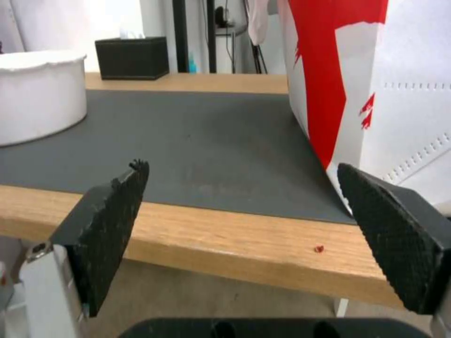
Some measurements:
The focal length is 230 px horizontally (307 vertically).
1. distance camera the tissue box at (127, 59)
About 75.6 centimetres.
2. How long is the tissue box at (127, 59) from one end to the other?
Roughly 23.2 centimetres at its longest.
